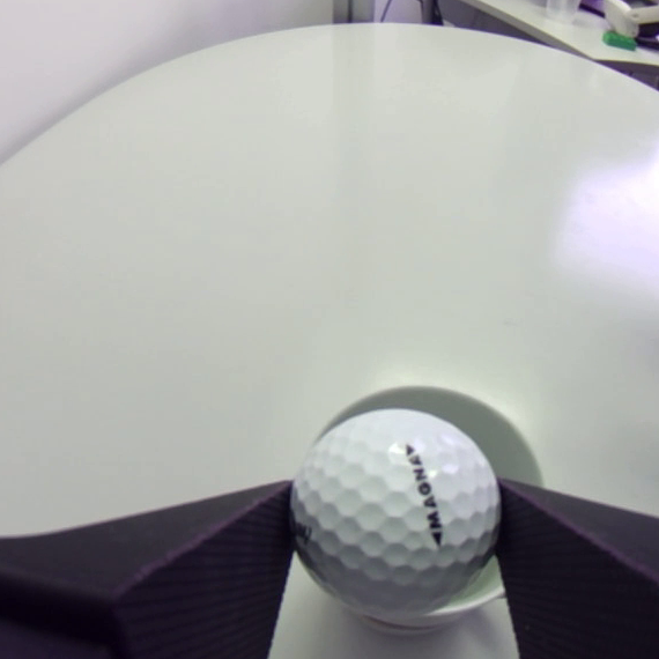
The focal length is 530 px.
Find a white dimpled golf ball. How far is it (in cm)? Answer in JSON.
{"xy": [395, 503], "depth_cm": 10.9}
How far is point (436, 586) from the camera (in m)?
0.11
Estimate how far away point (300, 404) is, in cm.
29.7
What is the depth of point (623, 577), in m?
0.07
